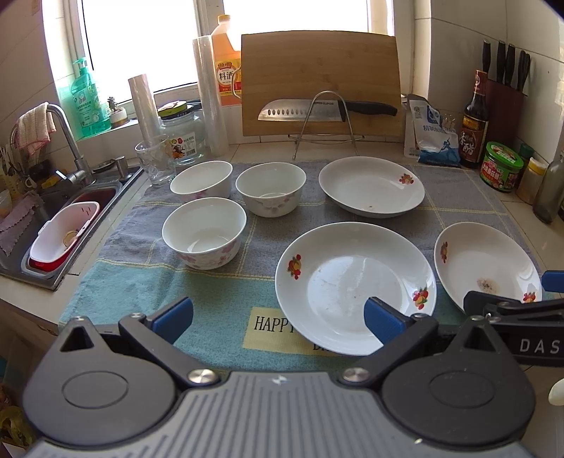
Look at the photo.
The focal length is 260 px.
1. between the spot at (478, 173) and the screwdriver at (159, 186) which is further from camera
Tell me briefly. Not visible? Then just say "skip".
skip
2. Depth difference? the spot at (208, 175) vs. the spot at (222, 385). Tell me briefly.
Just about 15.9 inches.
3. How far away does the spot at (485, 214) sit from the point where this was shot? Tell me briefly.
Around 14.5 inches.
